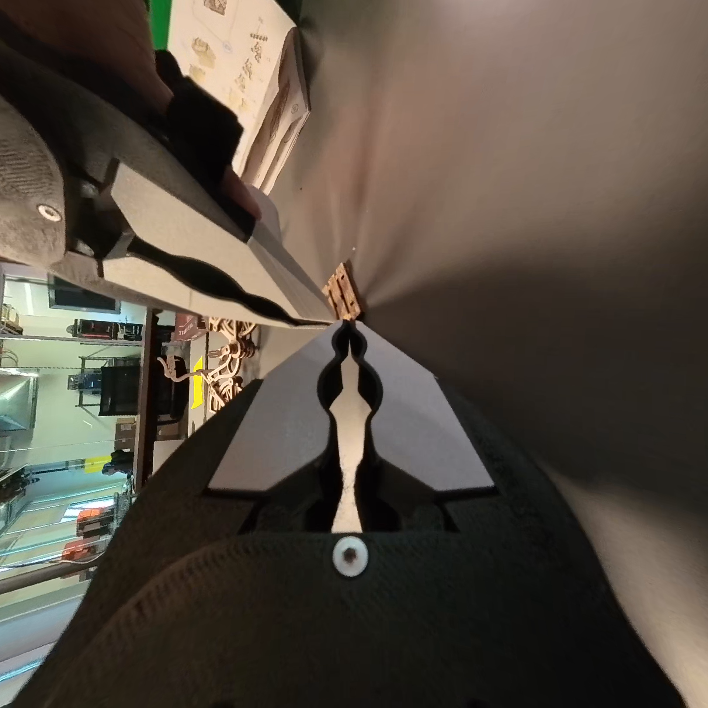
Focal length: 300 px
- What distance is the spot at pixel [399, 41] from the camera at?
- 13.7 cm.
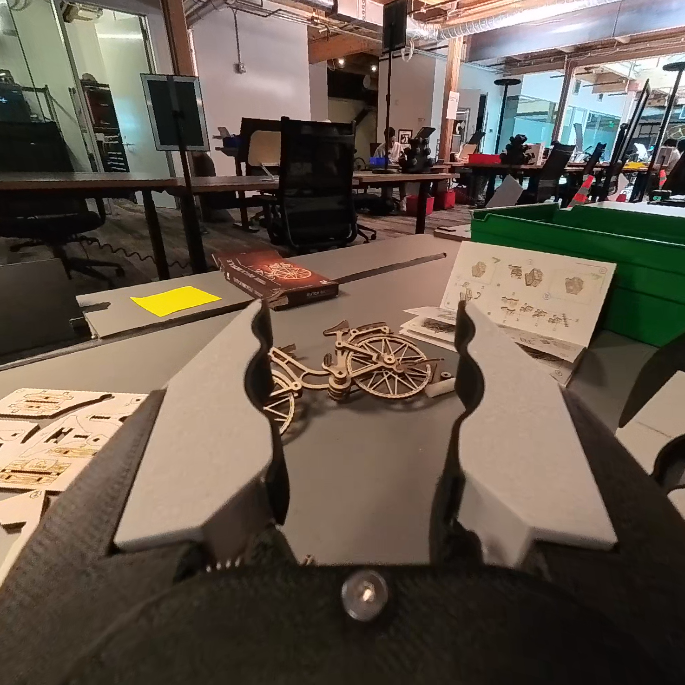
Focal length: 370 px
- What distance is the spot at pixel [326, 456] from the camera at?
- 23.6 cm.
